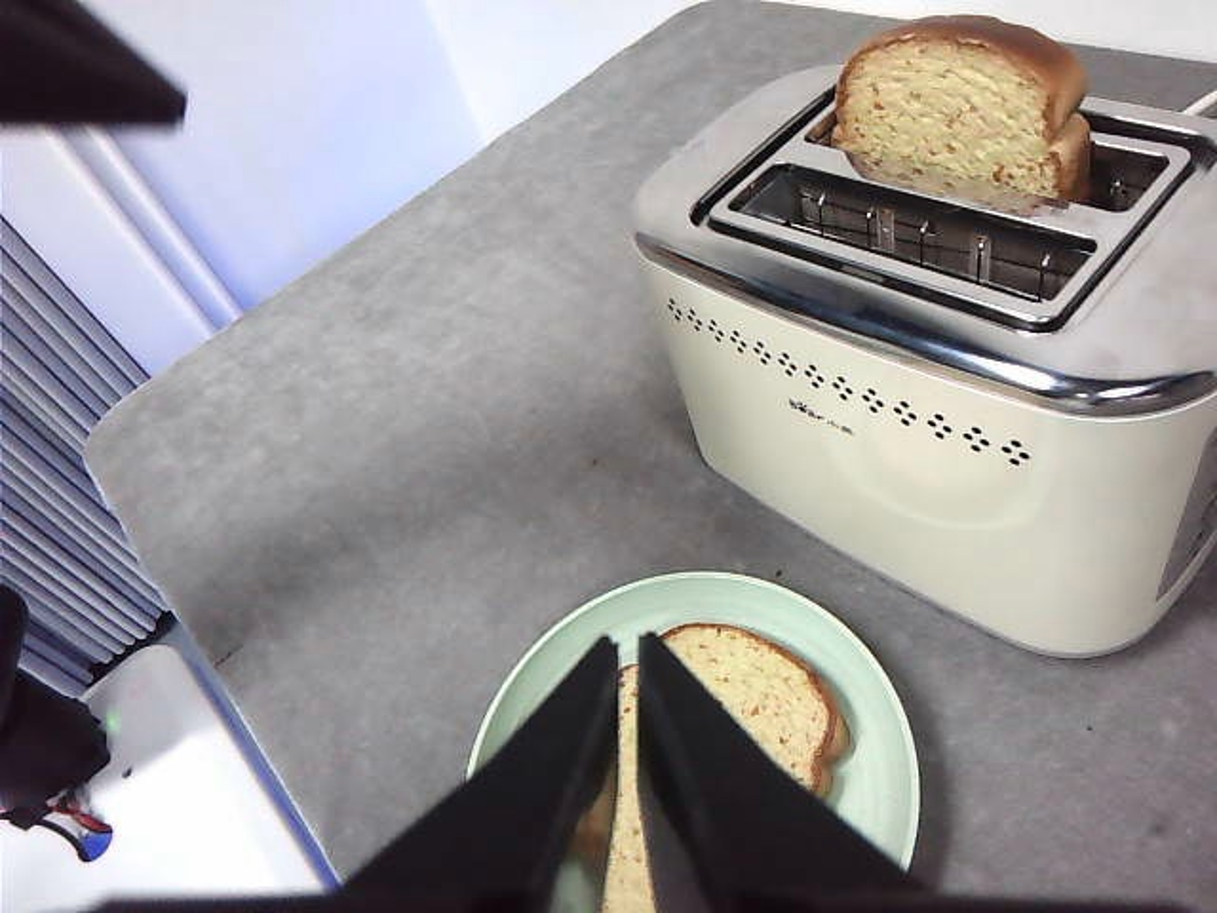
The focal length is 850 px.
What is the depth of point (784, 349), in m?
0.34
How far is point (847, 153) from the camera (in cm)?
35.6
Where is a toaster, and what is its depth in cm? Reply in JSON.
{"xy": [965, 388], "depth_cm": 28.1}
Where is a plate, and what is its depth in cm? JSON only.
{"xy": [877, 784], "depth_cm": 36.7}
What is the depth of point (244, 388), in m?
0.71
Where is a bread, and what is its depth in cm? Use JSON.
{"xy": [947, 96], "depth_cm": 30.7}
